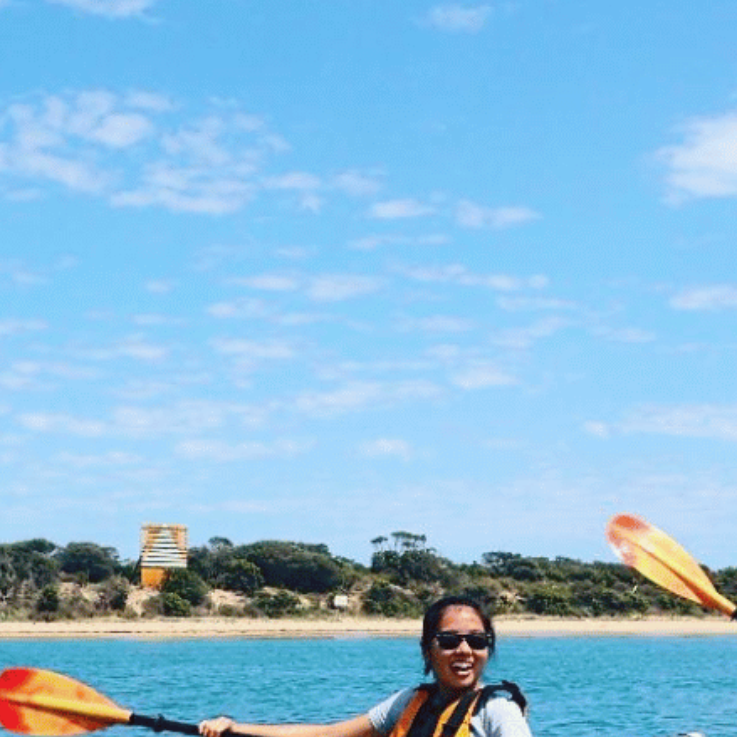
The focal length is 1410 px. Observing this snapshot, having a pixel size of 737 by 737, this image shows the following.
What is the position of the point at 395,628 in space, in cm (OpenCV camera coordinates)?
(98, 955, 5109)

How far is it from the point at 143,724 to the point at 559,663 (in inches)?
1251

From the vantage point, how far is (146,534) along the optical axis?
5874 centimetres

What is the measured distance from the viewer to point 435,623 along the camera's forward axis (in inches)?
255

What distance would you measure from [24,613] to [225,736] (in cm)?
4544

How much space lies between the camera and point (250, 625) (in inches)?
1941

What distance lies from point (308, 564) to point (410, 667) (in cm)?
2340

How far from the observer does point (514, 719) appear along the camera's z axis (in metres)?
6.41

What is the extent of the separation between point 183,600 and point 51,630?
7.00 m

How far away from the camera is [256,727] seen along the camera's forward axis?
6476mm

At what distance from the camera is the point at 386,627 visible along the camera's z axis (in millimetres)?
51319

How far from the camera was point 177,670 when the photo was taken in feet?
99.4

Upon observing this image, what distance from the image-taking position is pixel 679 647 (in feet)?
166

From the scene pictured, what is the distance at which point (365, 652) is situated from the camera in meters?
43.1

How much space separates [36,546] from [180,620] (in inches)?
404

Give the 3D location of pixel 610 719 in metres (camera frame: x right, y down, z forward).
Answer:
(3.35, 4.85, 19.12)

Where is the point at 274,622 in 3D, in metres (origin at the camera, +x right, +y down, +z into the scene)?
(-3.46, 9.31, 51.18)
